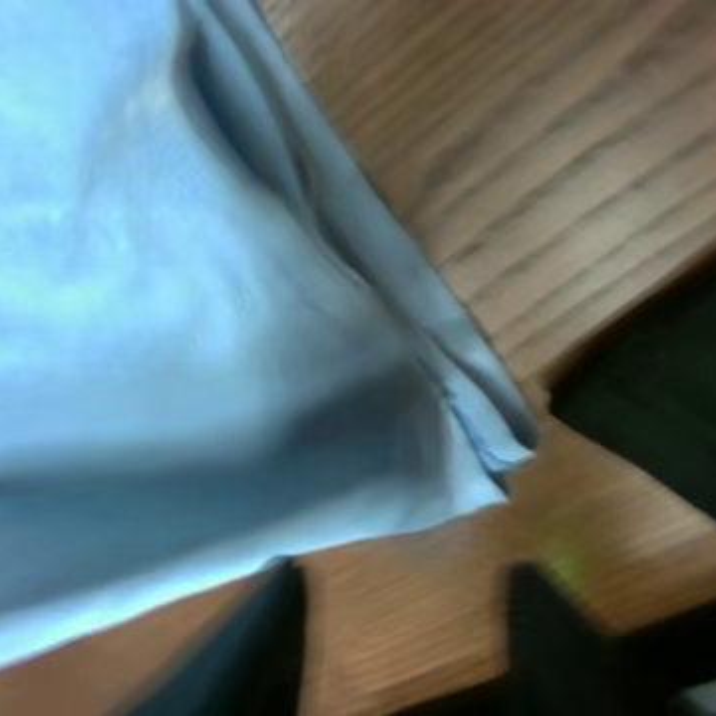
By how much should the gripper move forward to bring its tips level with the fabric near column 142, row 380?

Still 3.2 inches.

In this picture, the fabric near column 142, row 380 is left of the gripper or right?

I'd say left.

